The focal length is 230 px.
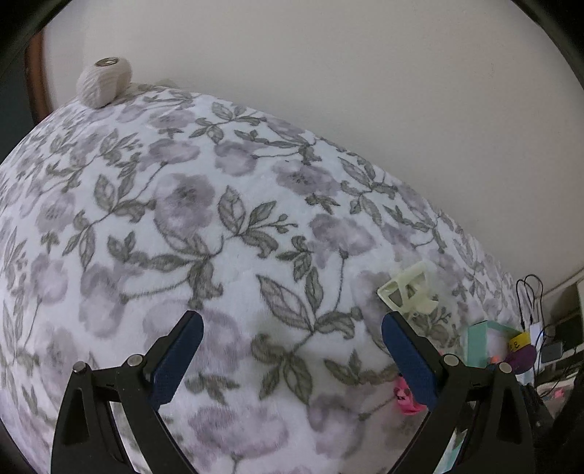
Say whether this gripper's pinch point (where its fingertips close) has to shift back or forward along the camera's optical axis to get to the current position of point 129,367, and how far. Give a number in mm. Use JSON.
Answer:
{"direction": "back", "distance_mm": 73}

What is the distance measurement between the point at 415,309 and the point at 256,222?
0.525 ft

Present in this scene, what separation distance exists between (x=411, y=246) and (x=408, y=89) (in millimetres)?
214

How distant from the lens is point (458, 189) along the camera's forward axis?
0.286 m

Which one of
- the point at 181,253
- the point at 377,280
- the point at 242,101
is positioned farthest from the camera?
the point at 242,101

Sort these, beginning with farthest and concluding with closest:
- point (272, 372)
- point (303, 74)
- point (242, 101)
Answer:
point (242, 101) → point (303, 74) → point (272, 372)

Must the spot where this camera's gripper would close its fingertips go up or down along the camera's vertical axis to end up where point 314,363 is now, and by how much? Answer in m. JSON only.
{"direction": "down", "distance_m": 0.048}

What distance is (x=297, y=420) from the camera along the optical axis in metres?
0.126

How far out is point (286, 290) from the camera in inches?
6.74

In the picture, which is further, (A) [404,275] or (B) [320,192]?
(B) [320,192]

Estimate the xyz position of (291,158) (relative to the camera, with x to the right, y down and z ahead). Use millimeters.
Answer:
(0, -108, 246)

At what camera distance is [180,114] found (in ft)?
0.795

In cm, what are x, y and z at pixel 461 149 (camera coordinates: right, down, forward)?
(25.5, -15.3, 23.8)

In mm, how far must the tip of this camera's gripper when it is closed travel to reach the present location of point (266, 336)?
37

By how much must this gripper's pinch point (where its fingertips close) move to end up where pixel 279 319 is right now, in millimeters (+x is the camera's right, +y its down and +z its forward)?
(-9, 16, 29)

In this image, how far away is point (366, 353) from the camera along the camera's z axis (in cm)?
16.3

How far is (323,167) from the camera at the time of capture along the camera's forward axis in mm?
254

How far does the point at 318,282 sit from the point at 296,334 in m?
0.047

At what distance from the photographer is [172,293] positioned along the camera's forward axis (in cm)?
14.5

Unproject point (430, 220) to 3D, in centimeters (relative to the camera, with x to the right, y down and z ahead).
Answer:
(19.6, -4.3, 27.1)

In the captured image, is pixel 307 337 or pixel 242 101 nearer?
pixel 307 337

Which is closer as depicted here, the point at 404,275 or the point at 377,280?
the point at 404,275

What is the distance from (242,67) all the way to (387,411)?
1.533ft

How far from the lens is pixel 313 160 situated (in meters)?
0.256

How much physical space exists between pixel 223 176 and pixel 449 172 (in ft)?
1.076

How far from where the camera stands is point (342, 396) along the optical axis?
14.1 cm
